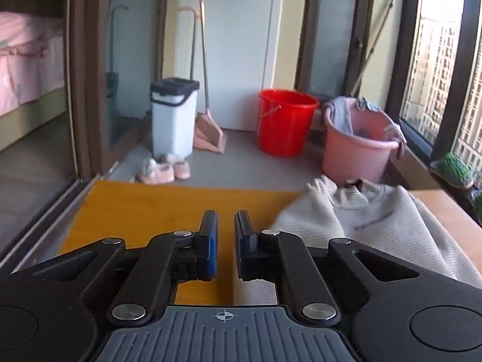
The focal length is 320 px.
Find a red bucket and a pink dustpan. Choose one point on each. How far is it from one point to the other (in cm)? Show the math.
Red bucket: pixel (285, 120), depth ≈ 171.1 cm
Pink dustpan: pixel (208, 131), depth ≈ 181.6 cm
Gap in the image plane ≈ 41.9 cm
Depth gap = 181.6 − 171.1 = 10.5 cm
Distance = √(gap in the image plane² + depth gap²) = √(41.9² + 10.5²) = 43.2 cm
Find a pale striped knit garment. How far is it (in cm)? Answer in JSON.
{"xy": [374, 226], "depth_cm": 35.2}
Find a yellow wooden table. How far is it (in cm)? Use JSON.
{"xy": [145, 213], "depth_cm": 38.8}
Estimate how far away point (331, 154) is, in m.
1.585
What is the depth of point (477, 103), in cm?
108.1
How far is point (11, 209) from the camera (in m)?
1.045
